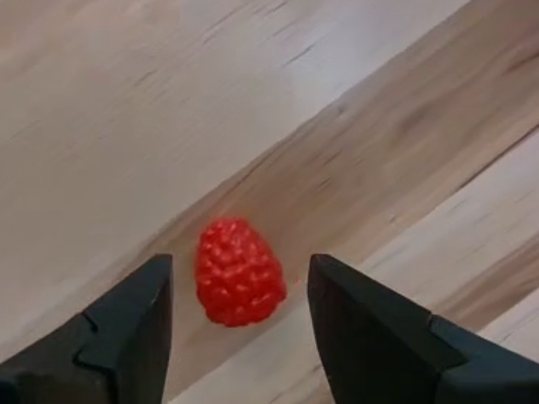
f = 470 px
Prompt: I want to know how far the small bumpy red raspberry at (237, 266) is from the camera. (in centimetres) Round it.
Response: 12

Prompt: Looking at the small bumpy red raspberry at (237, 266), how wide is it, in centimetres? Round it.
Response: 2

